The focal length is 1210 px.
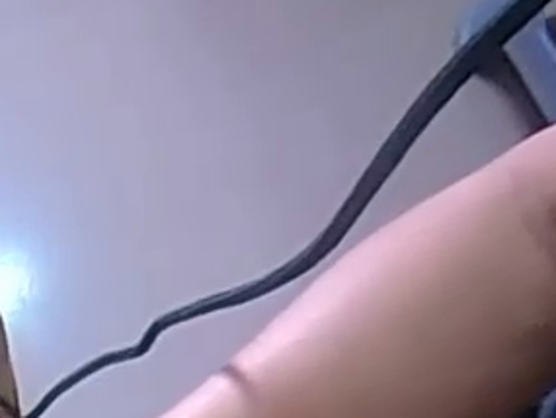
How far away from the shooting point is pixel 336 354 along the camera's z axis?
422mm

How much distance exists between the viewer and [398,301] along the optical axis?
0.425m

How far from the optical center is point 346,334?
0.424 meters

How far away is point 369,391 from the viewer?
1.396 ft

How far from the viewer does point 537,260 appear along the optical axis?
0.432 meters

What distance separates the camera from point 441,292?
42.8 centimetres
